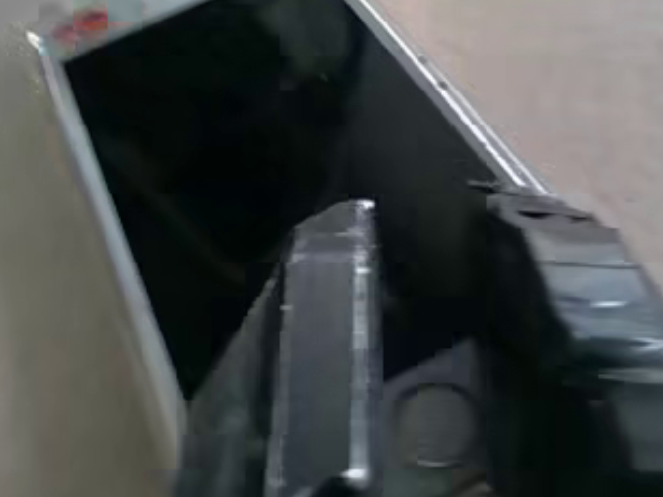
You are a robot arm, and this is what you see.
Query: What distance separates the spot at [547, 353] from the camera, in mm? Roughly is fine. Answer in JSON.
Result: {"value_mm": 69}
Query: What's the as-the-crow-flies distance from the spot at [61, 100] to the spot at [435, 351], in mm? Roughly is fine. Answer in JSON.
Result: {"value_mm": 81}
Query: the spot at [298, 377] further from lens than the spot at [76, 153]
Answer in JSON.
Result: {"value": false}
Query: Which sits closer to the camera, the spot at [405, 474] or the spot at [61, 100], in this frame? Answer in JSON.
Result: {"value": "spot at [405, 474]"}
